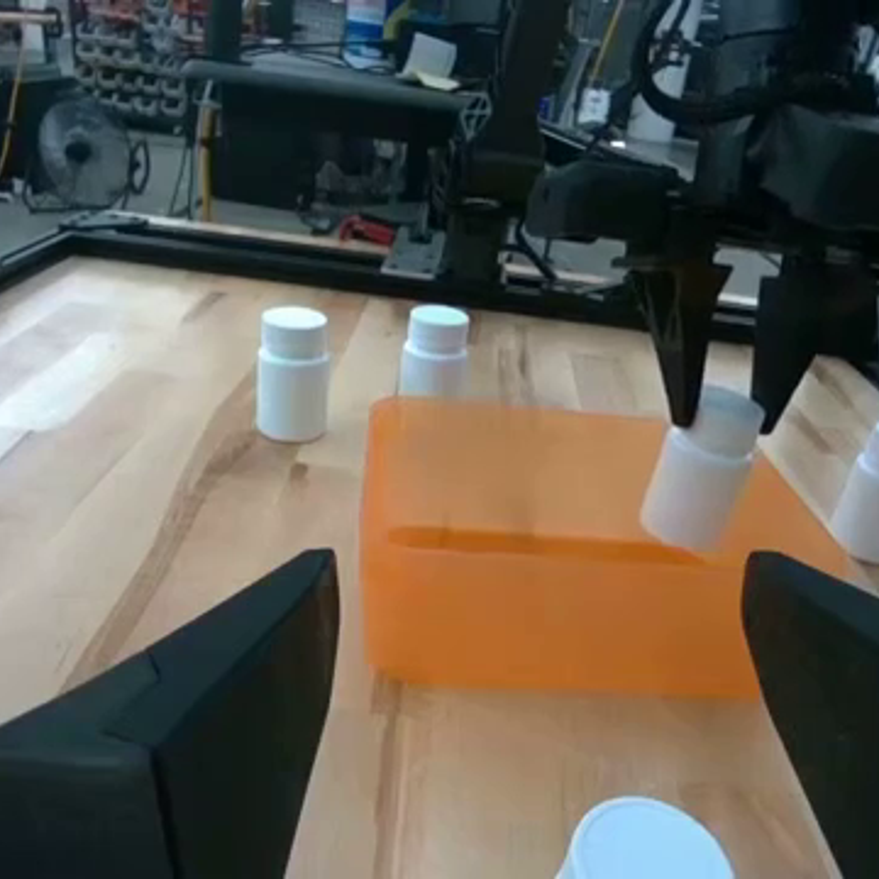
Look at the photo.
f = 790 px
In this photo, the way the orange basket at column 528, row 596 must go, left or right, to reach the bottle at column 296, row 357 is left.
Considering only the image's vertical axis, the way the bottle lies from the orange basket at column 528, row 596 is up.
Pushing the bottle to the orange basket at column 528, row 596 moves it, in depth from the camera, closer
